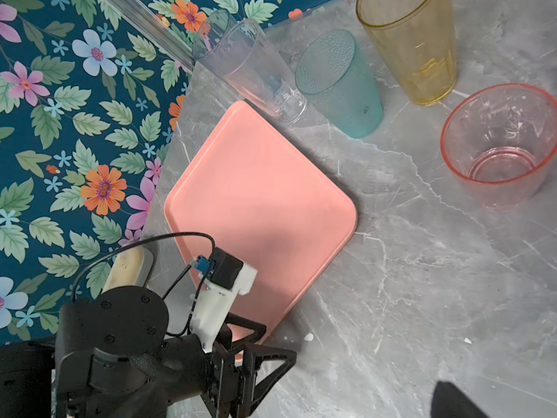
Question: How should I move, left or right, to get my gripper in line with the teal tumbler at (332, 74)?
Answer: My answer: right.

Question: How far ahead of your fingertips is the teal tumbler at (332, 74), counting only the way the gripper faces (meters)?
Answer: Something like 0.303 meters.

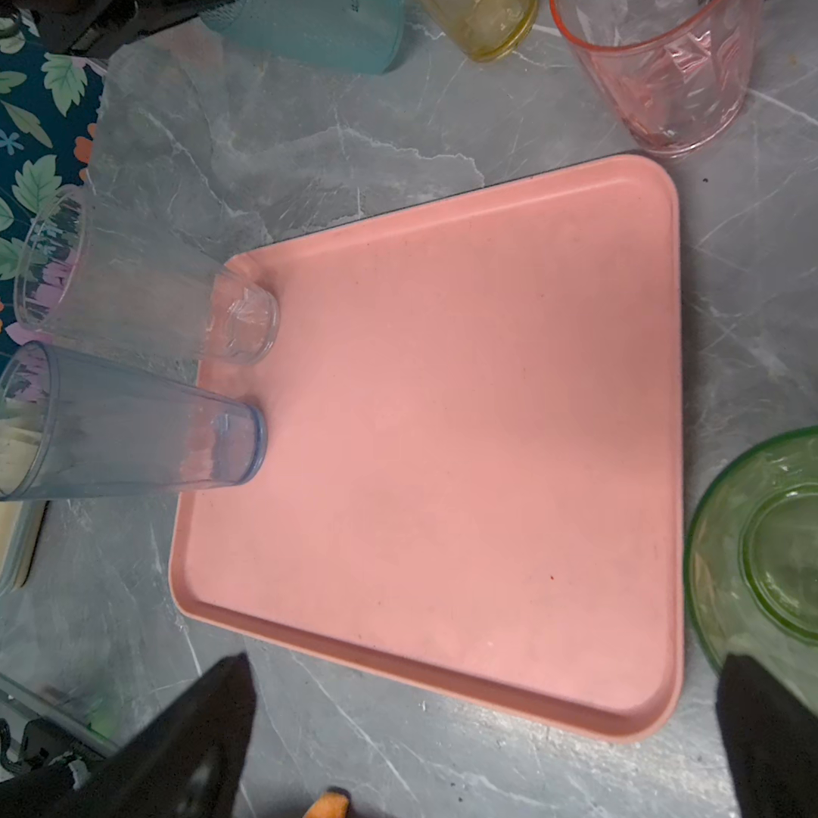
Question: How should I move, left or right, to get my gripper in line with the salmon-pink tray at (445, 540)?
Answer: My answer: left.

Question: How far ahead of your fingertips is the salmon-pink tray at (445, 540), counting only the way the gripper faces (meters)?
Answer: Something like 0.168 meters.

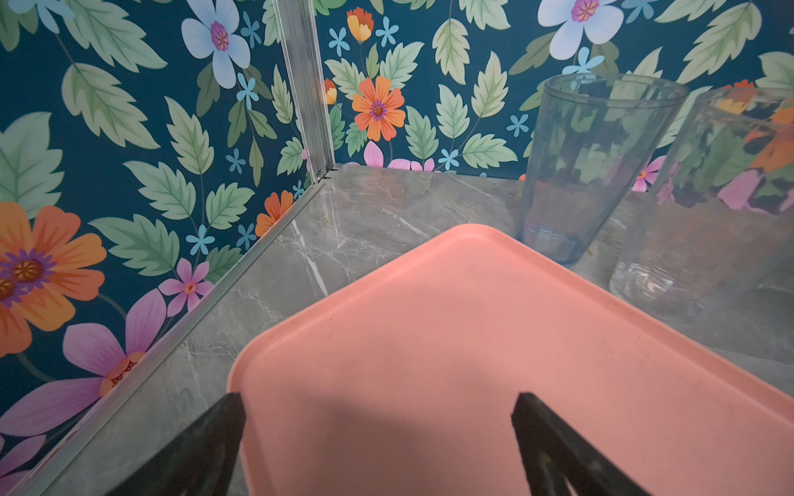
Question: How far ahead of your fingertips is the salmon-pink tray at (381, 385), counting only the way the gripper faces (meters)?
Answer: Something like 0.071 meters.

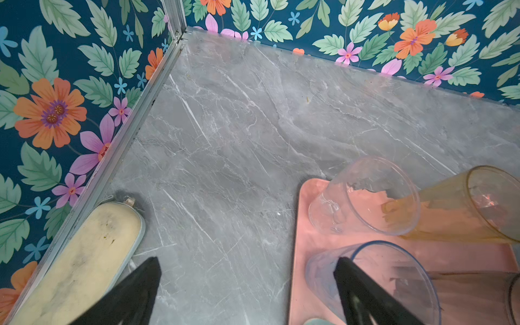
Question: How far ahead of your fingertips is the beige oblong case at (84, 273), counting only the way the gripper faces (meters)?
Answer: Something like 0.080 meters.

